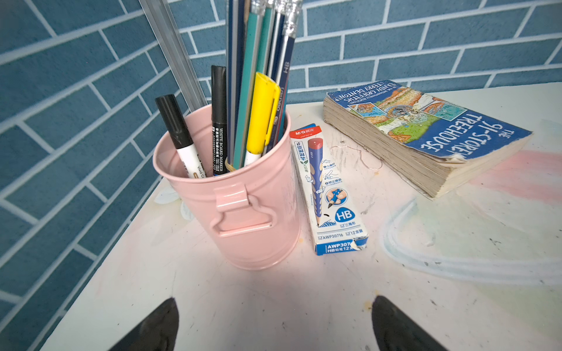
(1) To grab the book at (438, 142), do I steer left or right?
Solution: right
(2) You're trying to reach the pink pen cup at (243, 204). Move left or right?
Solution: left
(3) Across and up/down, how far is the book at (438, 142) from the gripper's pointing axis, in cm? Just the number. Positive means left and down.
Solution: -17.5, -3.4
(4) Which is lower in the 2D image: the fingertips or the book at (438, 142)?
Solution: the fingertips
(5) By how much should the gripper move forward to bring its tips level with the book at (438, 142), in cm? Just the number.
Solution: 14.6
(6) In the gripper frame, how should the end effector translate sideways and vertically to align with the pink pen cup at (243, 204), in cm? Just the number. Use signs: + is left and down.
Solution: 1.9, -2.8
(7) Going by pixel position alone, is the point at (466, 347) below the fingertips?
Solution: yes
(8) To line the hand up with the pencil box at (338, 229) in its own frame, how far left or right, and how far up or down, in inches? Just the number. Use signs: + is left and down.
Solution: -2.4, 1.1
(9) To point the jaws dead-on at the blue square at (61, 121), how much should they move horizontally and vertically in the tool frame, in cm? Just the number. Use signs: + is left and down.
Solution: 25.7, -4.9
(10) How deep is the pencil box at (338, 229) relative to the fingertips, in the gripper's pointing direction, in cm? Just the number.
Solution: 8.7
